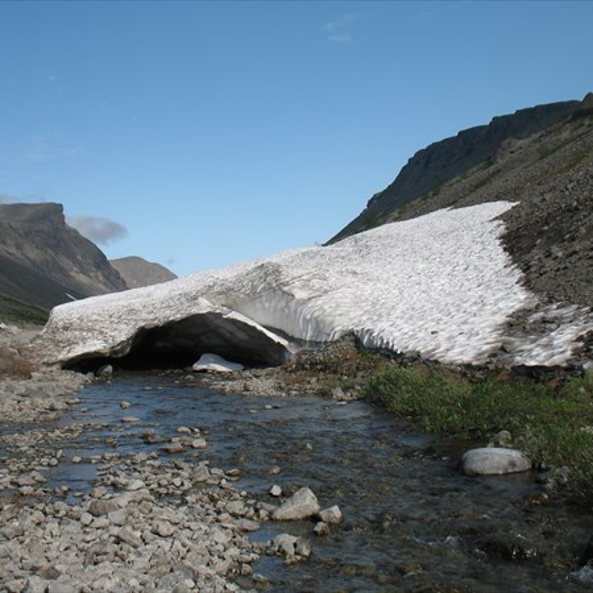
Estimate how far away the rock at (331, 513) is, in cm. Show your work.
Edge pixels: (317, 515), (343, 515)
Actual span ≈ 32.7 cm
Span in pixels = 343 - 317 = 26 px
Focal length ≈ 640 px
Depth = focal length · actual span / span in pixels = 640 · 32.7 / 26 = 804.9 cm
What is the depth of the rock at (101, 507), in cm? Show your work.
Edge pixels: (88, 509), (117, 506)
Actual span ≈ 38.2 cm
Span in pixels = √((117 - 88)² + (509 - 506)²) = 29 px
Depth = focal length · actual span / span in pixels = 640 · 38.2 / 29 = 843.0 cm
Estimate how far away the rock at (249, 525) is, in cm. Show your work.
Edge pixels: (235, 525), (260, 525)
Actual span ≈ 31.2 cm
Span in pixels = 260 - 235 = 25 px
Depth = focal length · actual span / span in pixels = 640 · 31.2 / 25 = 798.7 cm
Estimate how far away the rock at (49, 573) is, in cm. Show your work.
Edge pixels: (37, 573), (61, 573)
Actual span ≈ 25.0 cm
Span in pixels = 61 - 37 = 24 px
Depth = focal length · actual span / span in pixels = 640 · 25.0 / 24 = 666.7 cm
